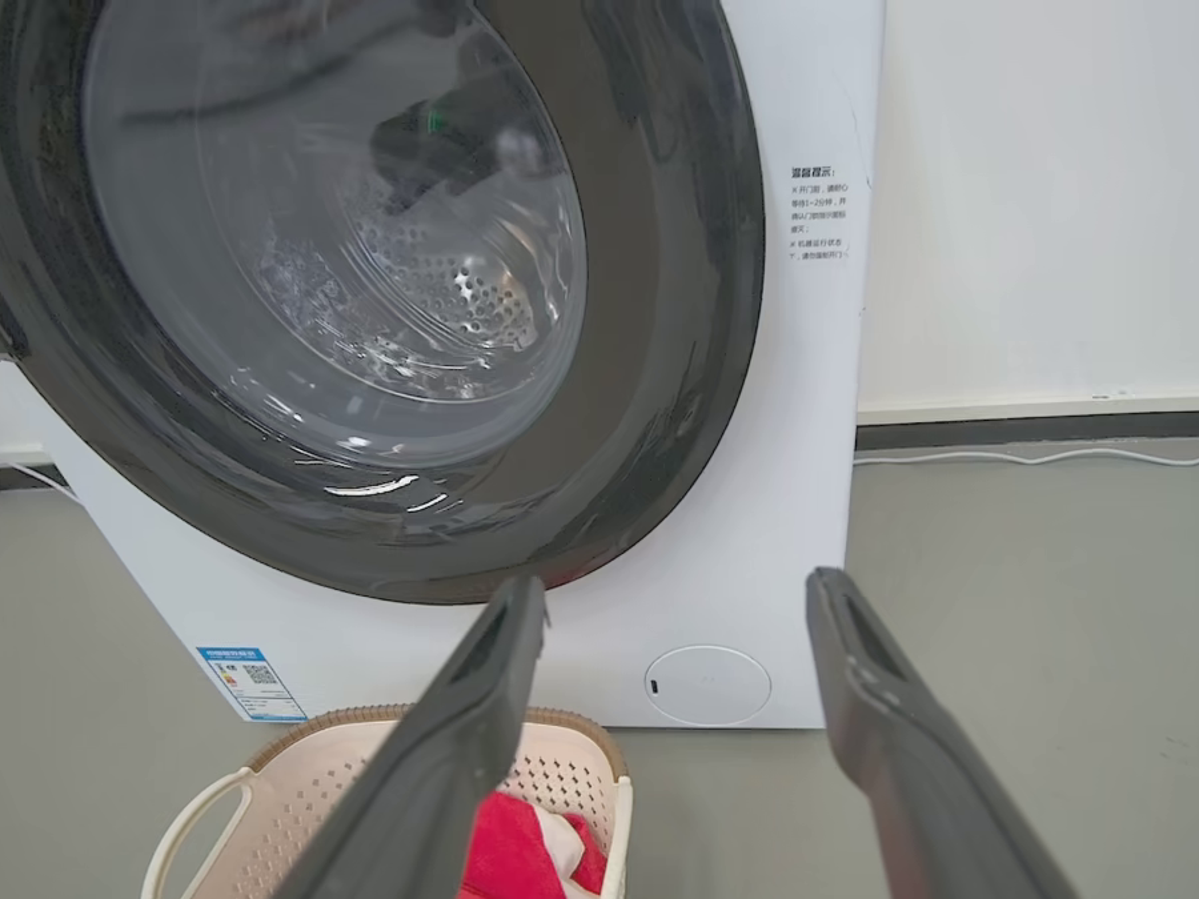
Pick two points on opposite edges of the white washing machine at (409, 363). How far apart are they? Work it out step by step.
Real size ~ 53.4 cm
Edge pixels: (16, 363), (855, 363)
Size in pixels = 855 - 16 = 839 px
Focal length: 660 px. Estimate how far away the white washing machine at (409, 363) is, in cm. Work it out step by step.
Depth = focal length * real size / size in pixels = 660 * 53.4 / 839 = 42.0 cm
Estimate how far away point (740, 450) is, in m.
0.42
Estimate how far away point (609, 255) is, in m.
0.32
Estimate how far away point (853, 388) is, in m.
0.39
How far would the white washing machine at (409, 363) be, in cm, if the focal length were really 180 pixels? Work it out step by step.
Depth = focal length * real size / size in pixels = 180 * 53.4 / 839 = 11.5 cm
